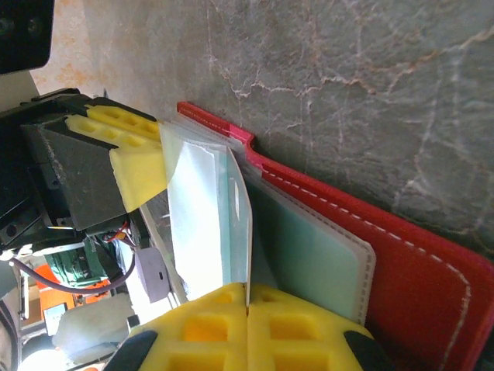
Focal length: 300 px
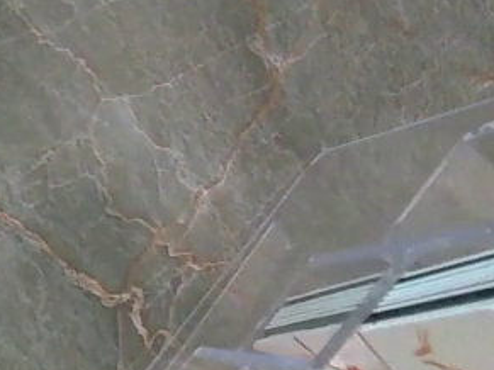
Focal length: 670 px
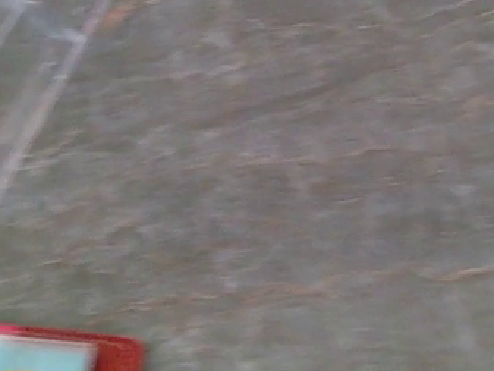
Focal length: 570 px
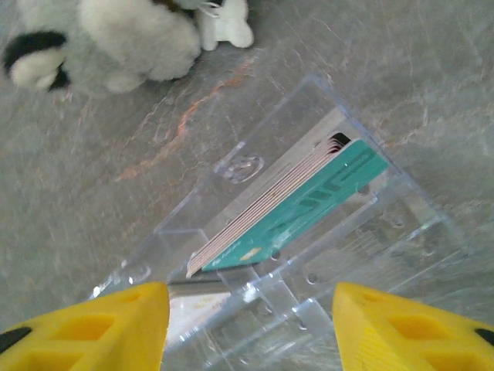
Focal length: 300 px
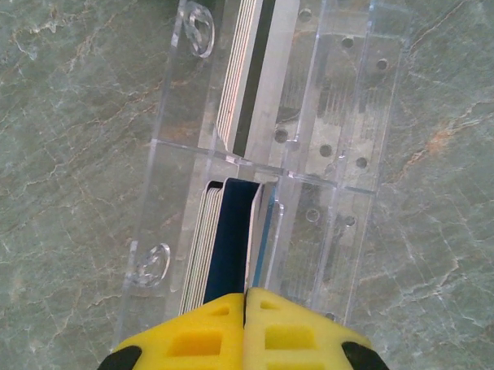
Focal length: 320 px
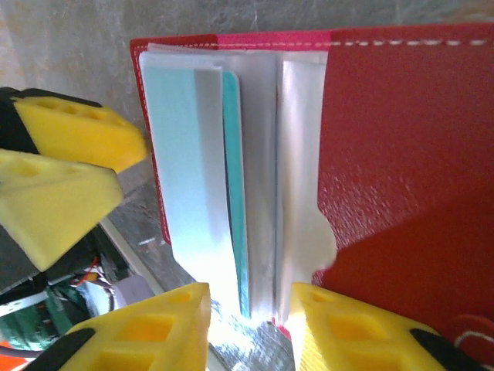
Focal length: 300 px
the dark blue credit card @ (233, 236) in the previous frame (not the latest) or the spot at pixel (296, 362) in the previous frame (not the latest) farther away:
the dark blue credit card @ (233, 236) in the previous frame (not the latest)
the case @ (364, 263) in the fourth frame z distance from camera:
19.6 centimeters
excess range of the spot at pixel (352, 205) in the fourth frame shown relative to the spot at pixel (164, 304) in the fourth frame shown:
10.9 centimeters
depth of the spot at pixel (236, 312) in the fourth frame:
24.3 centimeters
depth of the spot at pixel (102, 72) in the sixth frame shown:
18.9 centimeters
